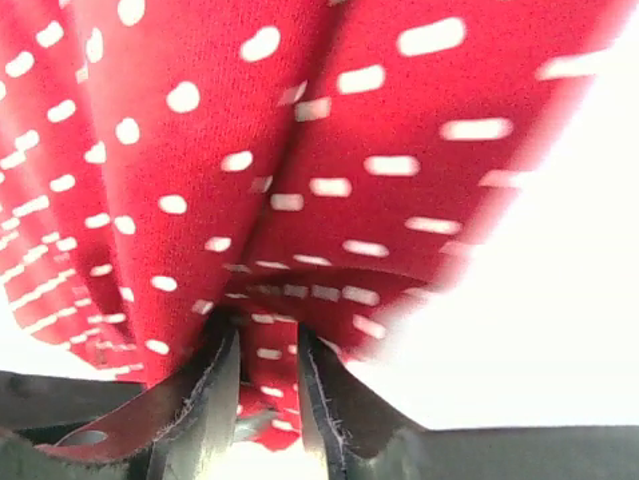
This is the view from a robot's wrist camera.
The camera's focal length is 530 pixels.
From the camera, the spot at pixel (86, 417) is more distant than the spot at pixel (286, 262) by 29 mm.
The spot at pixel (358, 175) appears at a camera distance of 93 mm.
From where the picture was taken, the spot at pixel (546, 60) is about 73 mm away.
